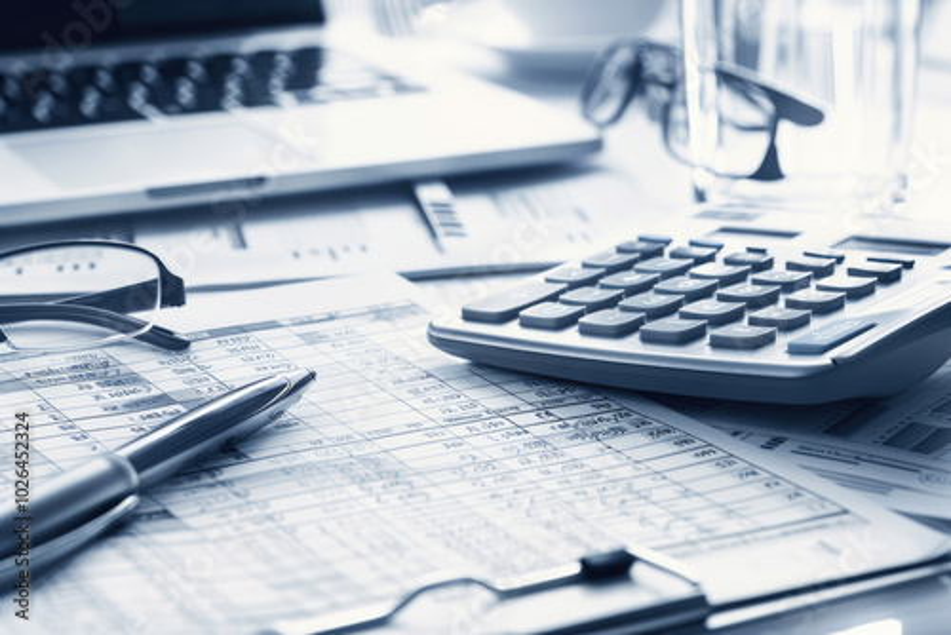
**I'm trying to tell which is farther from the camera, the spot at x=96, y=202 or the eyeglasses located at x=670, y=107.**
The eyeglasses located at x=670, y=107

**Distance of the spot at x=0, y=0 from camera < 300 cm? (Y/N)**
Y

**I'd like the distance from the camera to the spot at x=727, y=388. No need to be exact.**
79 cm

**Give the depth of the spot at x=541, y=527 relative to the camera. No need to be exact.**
72 cm

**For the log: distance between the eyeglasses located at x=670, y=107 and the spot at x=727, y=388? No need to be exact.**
49 cm

